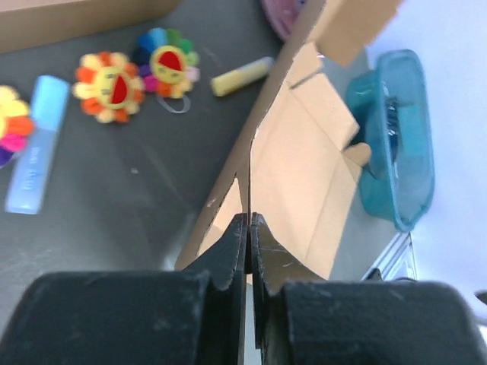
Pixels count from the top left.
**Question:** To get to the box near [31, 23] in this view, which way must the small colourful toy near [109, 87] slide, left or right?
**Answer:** left

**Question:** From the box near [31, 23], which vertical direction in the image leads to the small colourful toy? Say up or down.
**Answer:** down

